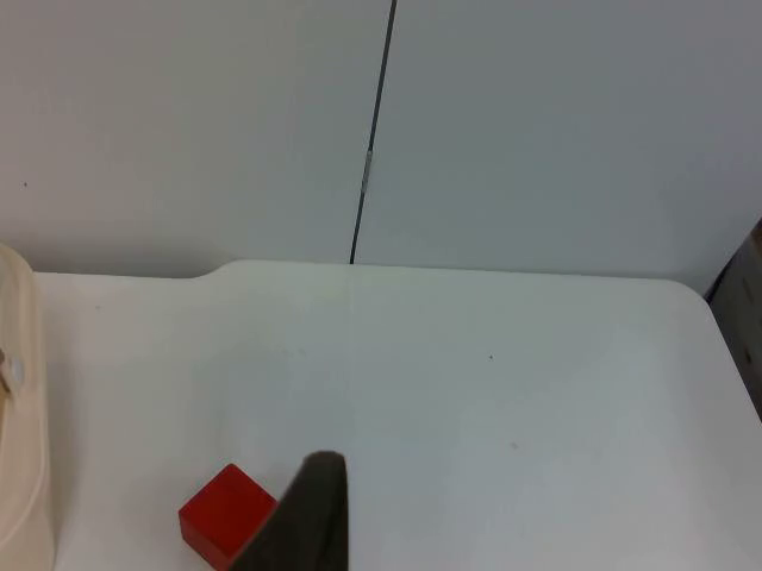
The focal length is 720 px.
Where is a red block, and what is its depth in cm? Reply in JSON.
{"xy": [226, 513], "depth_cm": 49.5}
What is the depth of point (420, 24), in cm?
53.8
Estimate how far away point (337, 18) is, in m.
0.529
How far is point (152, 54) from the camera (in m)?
0.542
